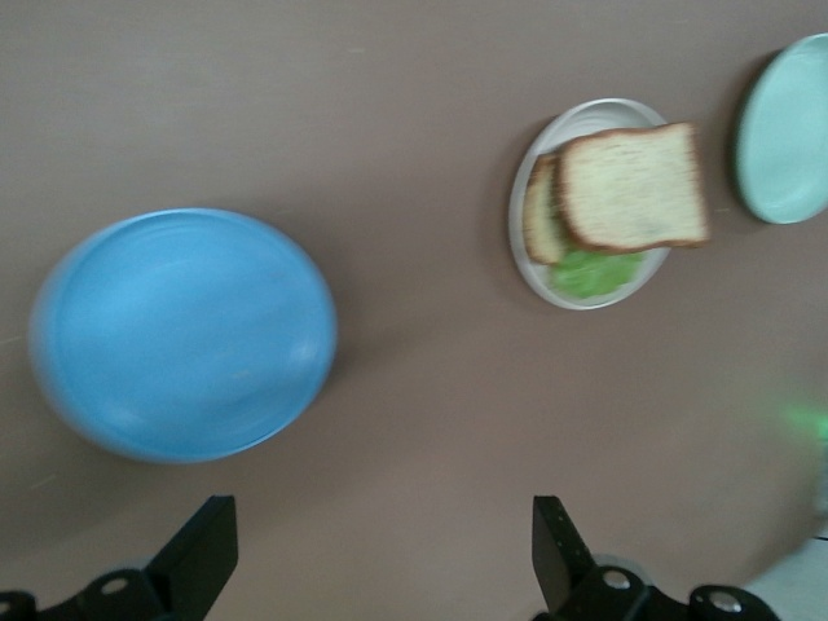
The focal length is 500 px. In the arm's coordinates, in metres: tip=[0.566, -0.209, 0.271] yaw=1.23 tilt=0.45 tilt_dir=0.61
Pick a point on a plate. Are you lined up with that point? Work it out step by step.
Plate: pixel (183, 335)
Where the gripper would land: (281, 291)
Offset right in the picture: about -0.079 m
Offset up in the picture: about -0.027 m
Picture right, in the arm's axes = (cos(yaw), sin(yaw)) = (cos(1.23), sin(1.23)) = (0.334, 0.942)
Picture up, in the arm's axes = (-sin(yaw), cos(yaw)) = (-0.942, 0.334)
Move = offset right * picture right + offset up * picture up = -0.079 * (0.334, 0.942) + (-0.027) * (-0.942, 0.334) = (-0.001, -0.083) m
New position = tip + move = (0.566, -0.209) + (-0.001, -0.083) = (0.565, -0.292) m
Length of the move = sqrt((-0.001)^2 + (-0.083)^2) = 0.083 m
Lined up (within 0.02 m)? 0.083 >= 0.02, so no
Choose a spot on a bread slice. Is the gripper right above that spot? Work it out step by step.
Bread slice: pixel (628, 184)
Where the gripper would land: (281, 291)
Offset right in the picture: about 0.306 m
Offset up in the picture: about 0.070 m
Picture right, in the arm's axes = (cos(yaw), sin(yaw)) = (cos(1.23), sin(1.23)) = (0.334, 0.942)
Picture up, in the arm's axes = (-sin(yaw), cos(yaw)) = (-0.942, 0.334)
Move = offset right * picture right + offset up * picture up = 0.306 * (0.334, 0.942) + 0.070 * (-0.942, 0.334) = (0.036, 0.312) m
New position = tip + move = (0.566, -0.209) + (0.036, 0.312) = (0.602, 0.103) m
Length of the move = sqrt(0.036^2 + 0.312^2) = 0.314 m
Lined up (within 0.02 m)? 0.314 >= 0.02, so no
